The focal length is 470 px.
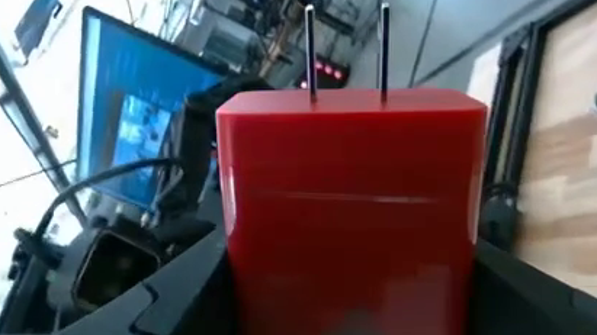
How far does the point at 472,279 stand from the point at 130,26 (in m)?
0.85

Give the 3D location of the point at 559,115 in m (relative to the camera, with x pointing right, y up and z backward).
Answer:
(0.355, 0.071, -0.639)

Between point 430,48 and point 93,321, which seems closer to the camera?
point 93,321

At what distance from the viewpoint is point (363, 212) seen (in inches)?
3.19

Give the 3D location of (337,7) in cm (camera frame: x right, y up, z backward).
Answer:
(40.0, 163.0, -481.8)

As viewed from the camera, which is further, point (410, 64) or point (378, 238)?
point (410, 64)

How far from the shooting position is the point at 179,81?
0.91 metres

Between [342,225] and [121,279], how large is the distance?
0.23m

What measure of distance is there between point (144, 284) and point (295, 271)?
0.086ft

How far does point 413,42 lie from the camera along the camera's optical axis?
11.844 ft

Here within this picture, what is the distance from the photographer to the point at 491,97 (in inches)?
31.34

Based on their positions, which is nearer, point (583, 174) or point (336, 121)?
point (336, 121)

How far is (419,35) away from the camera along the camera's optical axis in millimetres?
3597

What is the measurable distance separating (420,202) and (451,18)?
3608 millimetres

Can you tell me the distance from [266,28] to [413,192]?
4.62m

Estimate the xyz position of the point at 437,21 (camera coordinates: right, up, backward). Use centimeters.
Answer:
(104.6, 110.1, -353.9)

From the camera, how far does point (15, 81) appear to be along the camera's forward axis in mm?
2768

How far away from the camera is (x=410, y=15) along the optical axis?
394.3 cm

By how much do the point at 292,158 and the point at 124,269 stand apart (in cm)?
23.5

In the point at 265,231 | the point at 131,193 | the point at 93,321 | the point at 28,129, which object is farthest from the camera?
the point at 28,129

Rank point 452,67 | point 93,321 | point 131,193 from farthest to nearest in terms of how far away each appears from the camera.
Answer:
1. point 452,67
2. point 131,193
3. point 93,321

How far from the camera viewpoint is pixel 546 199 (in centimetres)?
59.6

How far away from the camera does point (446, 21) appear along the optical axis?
3397 mm
